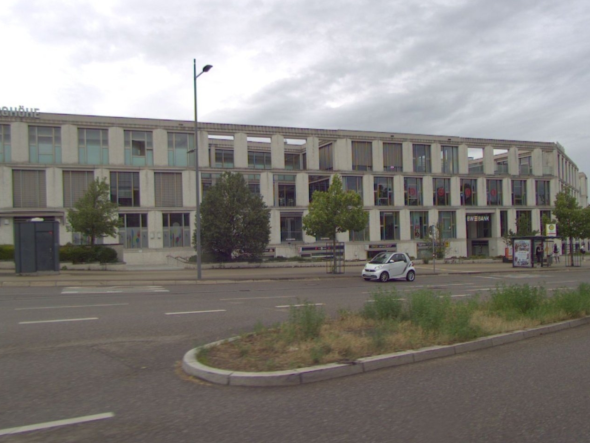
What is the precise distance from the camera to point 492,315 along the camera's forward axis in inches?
341

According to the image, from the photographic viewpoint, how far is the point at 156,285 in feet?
59.0

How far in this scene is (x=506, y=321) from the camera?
26.6 feet

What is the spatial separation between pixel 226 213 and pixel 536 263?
2385cm

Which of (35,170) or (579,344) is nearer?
(579,344)

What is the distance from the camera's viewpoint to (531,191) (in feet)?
212

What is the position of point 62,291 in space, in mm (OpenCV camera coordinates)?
(-8209, 2381, 15554)

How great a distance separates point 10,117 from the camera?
40.1 m

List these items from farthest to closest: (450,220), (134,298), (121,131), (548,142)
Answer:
(548,142)
(450,220)
(121,131)
(134,298)

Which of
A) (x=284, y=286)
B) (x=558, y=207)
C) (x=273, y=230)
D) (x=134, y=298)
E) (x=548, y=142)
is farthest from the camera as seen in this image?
(x=548, y=142)

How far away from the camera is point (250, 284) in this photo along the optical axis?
19600mm

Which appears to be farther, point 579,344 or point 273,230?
point 273,230

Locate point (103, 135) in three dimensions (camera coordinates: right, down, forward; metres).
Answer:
(-19.23, -8.23, 44.72)

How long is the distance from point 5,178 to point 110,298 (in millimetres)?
33613

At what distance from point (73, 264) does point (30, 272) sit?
24.4ft

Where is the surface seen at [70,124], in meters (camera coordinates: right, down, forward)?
(-21.24, -8.79, 42.00)

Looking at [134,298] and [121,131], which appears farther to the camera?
[121,131]

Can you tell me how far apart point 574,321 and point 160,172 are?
41.6 metres

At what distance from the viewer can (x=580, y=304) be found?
9925mm

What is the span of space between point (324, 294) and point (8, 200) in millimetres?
37123

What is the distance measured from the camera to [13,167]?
40190mm

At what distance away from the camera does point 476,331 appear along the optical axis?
725 cm

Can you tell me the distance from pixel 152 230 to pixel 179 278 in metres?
25.5
